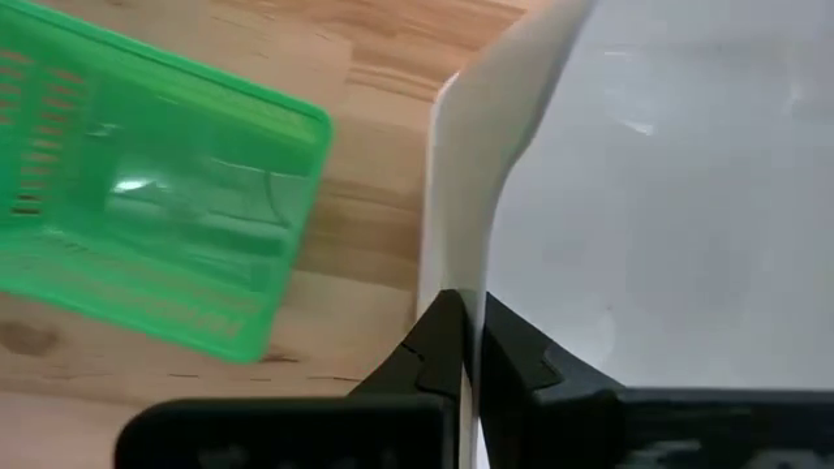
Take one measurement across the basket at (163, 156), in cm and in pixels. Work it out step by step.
True size ≈ 12.9 cm
Opposite edges: (91, 315), (171, 55)
Size in the image = √((171 − 91)² + (315 − 55)²) = 272 px
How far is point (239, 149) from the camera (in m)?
0.227
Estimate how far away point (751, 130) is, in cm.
21.3
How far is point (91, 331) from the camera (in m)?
0.231
